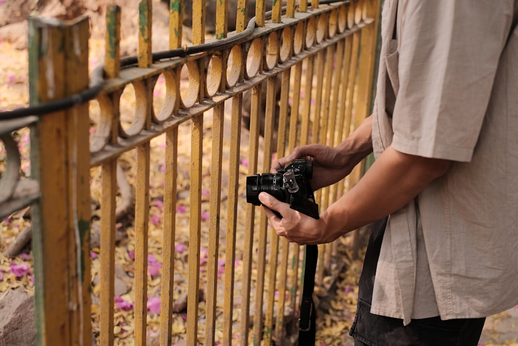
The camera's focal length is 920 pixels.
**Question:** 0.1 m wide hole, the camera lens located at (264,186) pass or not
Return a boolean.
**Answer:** true

